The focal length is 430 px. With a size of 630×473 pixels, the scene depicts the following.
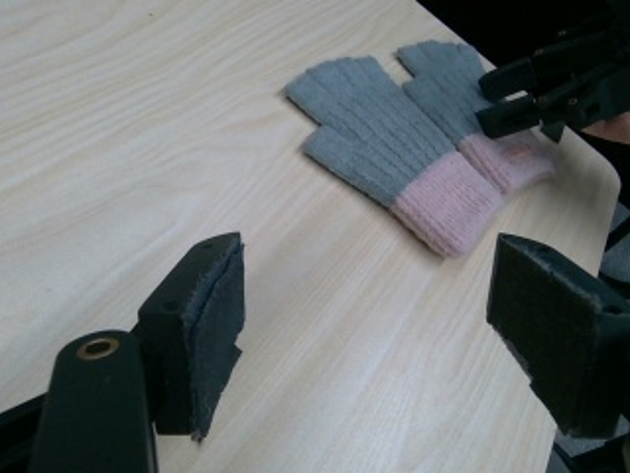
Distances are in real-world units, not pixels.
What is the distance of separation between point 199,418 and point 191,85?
22.7 centimetres

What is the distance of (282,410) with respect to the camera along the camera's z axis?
0.615ft

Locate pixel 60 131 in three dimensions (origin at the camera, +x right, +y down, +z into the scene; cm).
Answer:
(-12.7, -5.3, 21.5)

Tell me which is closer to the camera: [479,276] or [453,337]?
[453,337]

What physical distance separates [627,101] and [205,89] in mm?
258

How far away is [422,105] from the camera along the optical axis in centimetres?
31.2

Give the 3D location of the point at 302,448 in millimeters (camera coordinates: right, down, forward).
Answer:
(-5, 91, 182)

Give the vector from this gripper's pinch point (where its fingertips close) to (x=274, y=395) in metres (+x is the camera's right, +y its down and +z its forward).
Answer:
(-0.032, 0.064, 0.077)

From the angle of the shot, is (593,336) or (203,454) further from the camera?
(203,454)

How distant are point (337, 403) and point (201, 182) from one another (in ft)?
0.431

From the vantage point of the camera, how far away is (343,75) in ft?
0.973

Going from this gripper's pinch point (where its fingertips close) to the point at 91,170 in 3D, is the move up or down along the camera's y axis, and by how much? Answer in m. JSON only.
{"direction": "up", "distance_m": 0.039}

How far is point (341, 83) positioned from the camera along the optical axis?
0.958ft

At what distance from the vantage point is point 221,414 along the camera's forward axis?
0.586 ft

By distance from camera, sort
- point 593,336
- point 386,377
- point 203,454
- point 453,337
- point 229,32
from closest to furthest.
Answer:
point 593,336
point 203,454
point 386,377
point 453,337
point 229,32

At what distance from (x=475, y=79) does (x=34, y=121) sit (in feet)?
1.028

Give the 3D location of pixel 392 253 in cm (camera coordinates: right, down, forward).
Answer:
(4.6, 1.0, 25.0)

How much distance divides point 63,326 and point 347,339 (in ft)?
0.411

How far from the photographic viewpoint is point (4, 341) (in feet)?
0.544

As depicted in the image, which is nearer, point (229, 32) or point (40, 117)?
point (40, 117)

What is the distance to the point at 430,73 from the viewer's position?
335 mm

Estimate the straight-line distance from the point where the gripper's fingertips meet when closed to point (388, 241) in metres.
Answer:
0.144

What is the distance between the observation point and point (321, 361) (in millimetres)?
204

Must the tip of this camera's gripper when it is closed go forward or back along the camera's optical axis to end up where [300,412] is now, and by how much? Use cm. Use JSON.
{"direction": "forward", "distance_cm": 7.7}

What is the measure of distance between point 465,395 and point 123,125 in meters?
0.231

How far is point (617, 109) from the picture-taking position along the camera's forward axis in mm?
257

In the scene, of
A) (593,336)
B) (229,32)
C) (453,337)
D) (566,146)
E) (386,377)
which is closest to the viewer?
(593,336)
